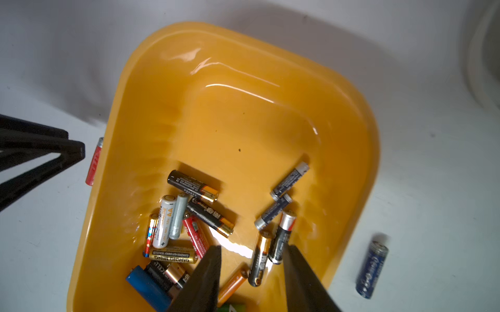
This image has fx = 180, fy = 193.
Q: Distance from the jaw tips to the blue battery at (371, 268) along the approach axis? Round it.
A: ~0.04 m
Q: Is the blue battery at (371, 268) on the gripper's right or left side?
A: Right
